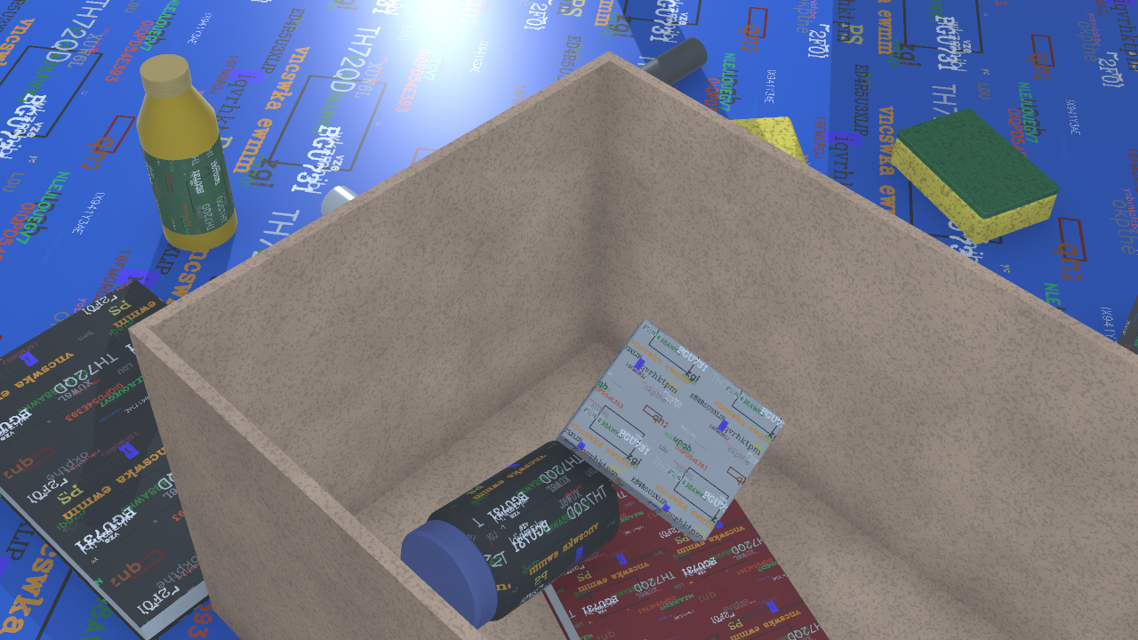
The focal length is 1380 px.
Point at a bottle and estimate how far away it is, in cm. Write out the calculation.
Location: (184, 157)
Endpoints: (159, 55), (208, 249)
Apparent size = √((208 − 159)² + (249 − 55)²) = 200 px
Real size ≈ 13.9 cm
Depth = focal length × real size ÷ apparent size = 1380 × 13.9 ÷ 200 = 95.9 cm
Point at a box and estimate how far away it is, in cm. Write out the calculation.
Location: (671, 431)
Endpoints: (600, 378), (743, 484)
Apparent size = √((743 − 600)² + (484 − 378)²) = 178 px
Real size ≈ 9.0 cm
Depth = focal length × real size ÷ apparent size = 1380 × 9.0 ÷ 178 = 69.8 cm
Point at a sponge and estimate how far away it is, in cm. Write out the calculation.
Location: (973, 175)
Endpoints: (921, 122), (1027, 225)
Apparent size = √((1027 − 921)² + (225 − 122)²) = 148 px
Real size ≈ 10.9 cm
Depth = focal length × real size ÷ apparent size = 1380 × 10.9 ÷ 148 = 101.6 cm
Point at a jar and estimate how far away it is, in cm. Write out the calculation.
Location: (514, 533)
Endpoints: (480, 483), (551, 583)
Apparent size = √((551 − 480)² + (583 − 483)²) = 123 px
Real size ≈ 6.1 cm
Depth = focal length × real size ÷ apparent size = 1380 × 6.1 ÷ 123 = 68.4 cm
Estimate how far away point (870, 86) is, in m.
1.10
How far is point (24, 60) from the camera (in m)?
1.11
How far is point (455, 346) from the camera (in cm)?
77.7
